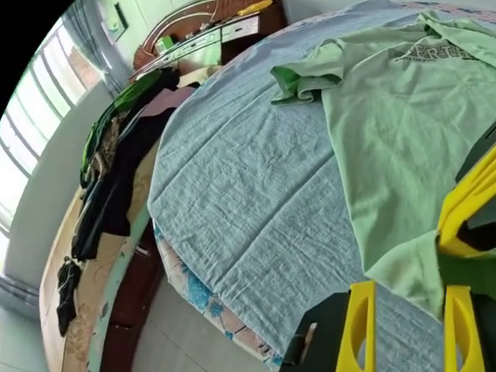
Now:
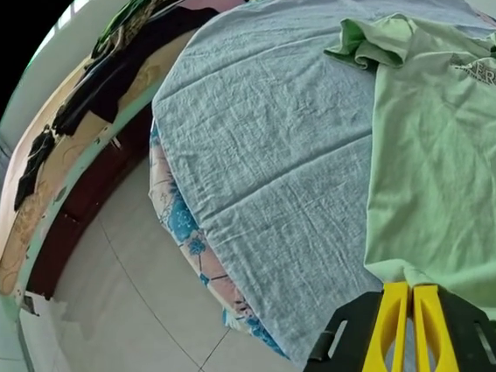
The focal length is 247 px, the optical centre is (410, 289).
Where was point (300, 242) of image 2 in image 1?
[298, 273]
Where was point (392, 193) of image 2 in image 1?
[369, 197]
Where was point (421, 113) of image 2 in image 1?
[375, 115]
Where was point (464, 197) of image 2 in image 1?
[444, 170]
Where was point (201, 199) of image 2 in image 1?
[208, 268]
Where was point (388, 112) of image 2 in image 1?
[343, 128]
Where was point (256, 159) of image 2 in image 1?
[243, 218]
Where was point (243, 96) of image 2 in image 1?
[218, 171]
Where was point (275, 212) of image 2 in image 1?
[270, 256]
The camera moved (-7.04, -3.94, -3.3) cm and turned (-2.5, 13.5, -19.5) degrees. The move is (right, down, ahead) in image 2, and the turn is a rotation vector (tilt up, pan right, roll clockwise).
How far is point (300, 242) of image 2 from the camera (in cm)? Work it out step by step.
Same point in image 1: (298, 273)
Lens distortion: too large to triangulate
Depth by eye ≈ 35.4 cm
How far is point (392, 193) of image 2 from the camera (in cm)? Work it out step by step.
Same point in image 1: (369, 197)
Lens distortion: small
With the camera's turn undone = (369, 197) rotated by (2.5, -13.5, 19.5) degrees = (344, 160)
Shift in x = 344 − 392 = -48 px
Pixels from centre = 344 − 410 = -66 px
Depth = (focal length × move right − pixels from centre × move ahead) / shift = (247 × (-7.04) − (-66) × (-3.3)) / (-48) = (-1738.88 − 217.8) / (-48) = -1956.68 / (-48) = 40.8 cm
